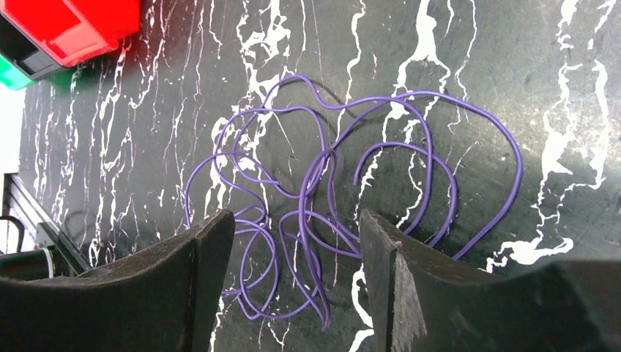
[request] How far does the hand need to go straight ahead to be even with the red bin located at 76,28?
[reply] 20.8 centimeters
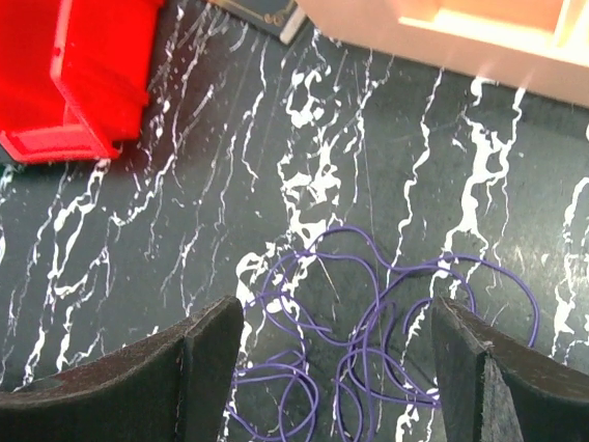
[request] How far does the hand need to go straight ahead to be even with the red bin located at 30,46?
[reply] 29.8 centimeters
